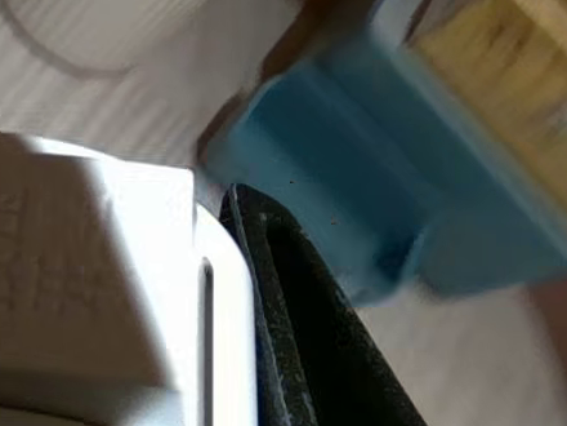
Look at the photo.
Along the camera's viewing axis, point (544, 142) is 42 cm out.
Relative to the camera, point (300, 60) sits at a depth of 44 cm.
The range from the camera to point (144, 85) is 42 cm.
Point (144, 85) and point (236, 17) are 9 cm apart.
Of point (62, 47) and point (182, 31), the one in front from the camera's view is point (62, 47).
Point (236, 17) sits 48 cm from the camera.
